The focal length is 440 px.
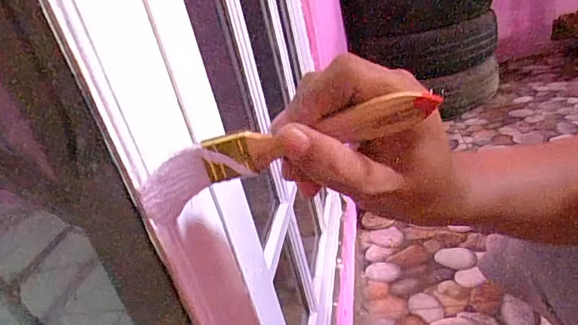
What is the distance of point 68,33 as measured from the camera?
21.3 centimetres

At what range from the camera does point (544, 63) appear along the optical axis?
6.589 feet

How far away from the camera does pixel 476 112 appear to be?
1.702 meters

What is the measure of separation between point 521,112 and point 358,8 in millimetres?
739

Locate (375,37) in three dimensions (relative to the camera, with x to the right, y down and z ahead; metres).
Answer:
(0.348, -0.502, 1.762)

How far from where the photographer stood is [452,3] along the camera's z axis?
5.825 ft

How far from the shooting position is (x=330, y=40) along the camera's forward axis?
139.4 centimetres

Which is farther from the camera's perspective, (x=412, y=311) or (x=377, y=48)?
(x=377, y=48)

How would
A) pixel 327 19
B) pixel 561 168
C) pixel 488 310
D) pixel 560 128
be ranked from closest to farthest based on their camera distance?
pixel 561 168
pixel 488 310
pixel 327 19
pixel 560 128

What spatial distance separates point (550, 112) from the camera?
5.248 feet

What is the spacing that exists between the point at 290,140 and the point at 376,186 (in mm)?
50

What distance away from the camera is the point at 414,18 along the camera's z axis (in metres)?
1.761

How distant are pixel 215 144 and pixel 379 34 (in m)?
1.652

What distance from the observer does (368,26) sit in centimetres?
167.8

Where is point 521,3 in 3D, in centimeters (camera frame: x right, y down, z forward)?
(101.8, -69.7, 188.5)

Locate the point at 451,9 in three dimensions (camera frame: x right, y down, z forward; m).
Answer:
(0.674, -0.636, 1.804)

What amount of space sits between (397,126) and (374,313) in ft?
2.623

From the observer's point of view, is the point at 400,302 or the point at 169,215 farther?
the point at 400,302

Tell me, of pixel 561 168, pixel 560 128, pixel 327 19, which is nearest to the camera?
pixel 561 168

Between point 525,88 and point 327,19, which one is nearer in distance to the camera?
point 327,19

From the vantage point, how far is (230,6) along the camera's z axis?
0.505m

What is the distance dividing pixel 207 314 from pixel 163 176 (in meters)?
0.105

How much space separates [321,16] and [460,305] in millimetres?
886
